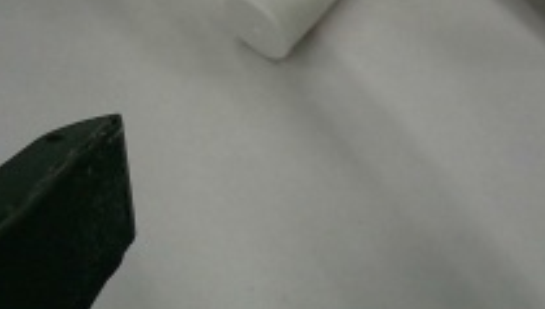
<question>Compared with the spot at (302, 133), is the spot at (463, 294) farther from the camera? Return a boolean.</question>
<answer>False</answer>
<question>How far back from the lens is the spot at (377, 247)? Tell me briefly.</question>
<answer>5.9 in from the camera.</answer>
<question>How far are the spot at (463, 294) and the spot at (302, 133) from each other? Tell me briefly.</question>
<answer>Just about 2.4 in.</answer>
